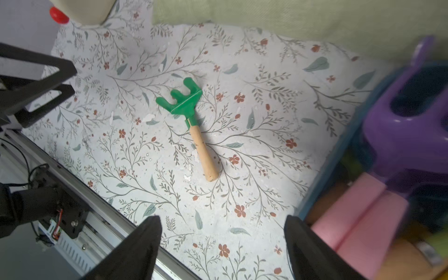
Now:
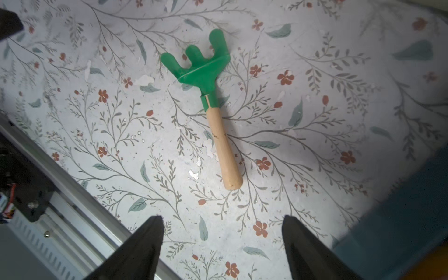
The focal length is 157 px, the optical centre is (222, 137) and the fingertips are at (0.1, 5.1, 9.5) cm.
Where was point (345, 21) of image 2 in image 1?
[270, 55]
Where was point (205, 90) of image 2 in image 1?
[188, 115]
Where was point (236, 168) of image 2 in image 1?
[212, 165]
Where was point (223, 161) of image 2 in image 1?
[203, 161]
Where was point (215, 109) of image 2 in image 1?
[195, 126]
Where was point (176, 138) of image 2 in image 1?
[172, 153]
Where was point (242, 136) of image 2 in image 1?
[217, 143]
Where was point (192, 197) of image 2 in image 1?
[188, 196]
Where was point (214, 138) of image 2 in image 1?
[196, 146]
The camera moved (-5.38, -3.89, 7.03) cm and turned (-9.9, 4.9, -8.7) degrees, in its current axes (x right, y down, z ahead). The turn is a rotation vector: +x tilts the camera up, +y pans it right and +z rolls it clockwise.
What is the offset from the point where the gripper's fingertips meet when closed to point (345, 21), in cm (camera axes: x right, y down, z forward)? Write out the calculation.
In image 1: (270, 55)
Lens distortion: small
Corrected for the turn = (270, 55) rotated by (9.9, -4.9, 8.7) degrees = (275, 28)
Disparity in x = 275 - 345 = -70 px
Pixels from centre = 275 - 222 = 53 px
Depth = (focal length * move right - pixels from centre * move ahead) / disparity = (157 * (-5.38) - 53 * 7.03) / (-70) = (-844.66 - 372.59) / (-70) = -1217.25 / (-70) = 17.4 cm
Right of the camera ~ 13.8 cm
Down from the camera ~ -12.0 cm
Offset = (right, down, depth) - fingertips = (13.8, -12.0, 17.4) - (0.1, 5.1, 9.5) = (13.7, -17.1, 7.9) cm
Between the fingers? no
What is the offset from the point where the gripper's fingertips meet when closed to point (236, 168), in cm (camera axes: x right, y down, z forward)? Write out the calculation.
In image 1: (212, 165)
Lens distortion: small
Corrected for the turn = (212, 165) rotated by (9.9, -4.9, 8.7) degrees = (197, 135)
Disparity in x = 197 - 236 = -39 px
Pixels from centre = 197 - 222 = -25 px
Depth = (focal length * move right - pixels from centre * move ahead) / disparity = (157 * (-5.38) - (-25) * 7.03) / (-39) = (-844.66 - (-175.75)) / (-39) = -668.91 / (-39) = 17.2 cm
Right of the camera ~ 1.5 cm
Down from the camera ~ 3.2 cm
Offset = (right, down, depth) - fingertips = (1.5, 3.2, 17.2) - (0.1, 5.1, 9.5) = (1.4, -1.9, 7.7) cm
Between the fingers? no
